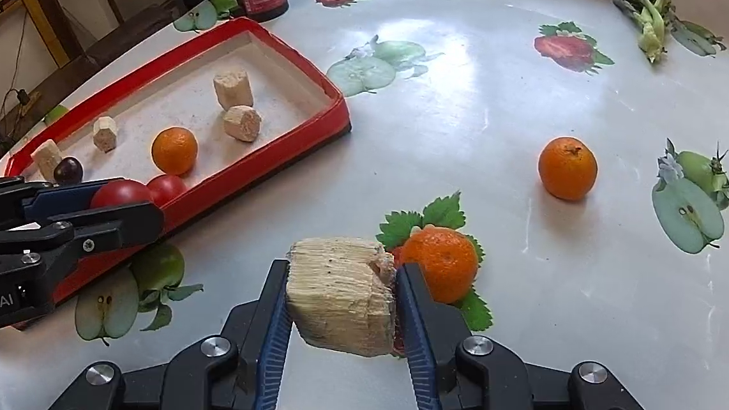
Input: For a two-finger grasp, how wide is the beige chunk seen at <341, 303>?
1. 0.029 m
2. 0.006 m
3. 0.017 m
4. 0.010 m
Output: 1. 0.029 m
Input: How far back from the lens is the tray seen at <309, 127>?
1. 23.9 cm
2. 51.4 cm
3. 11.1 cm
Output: 1. 23.9 cm
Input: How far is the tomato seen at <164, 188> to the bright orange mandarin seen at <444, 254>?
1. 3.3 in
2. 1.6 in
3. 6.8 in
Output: 3. 6.8 in
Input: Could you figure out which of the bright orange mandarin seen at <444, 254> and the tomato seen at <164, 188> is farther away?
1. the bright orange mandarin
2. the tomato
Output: 2. the tomato
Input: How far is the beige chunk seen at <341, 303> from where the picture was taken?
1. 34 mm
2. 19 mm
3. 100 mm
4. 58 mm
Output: 3. 100 mm
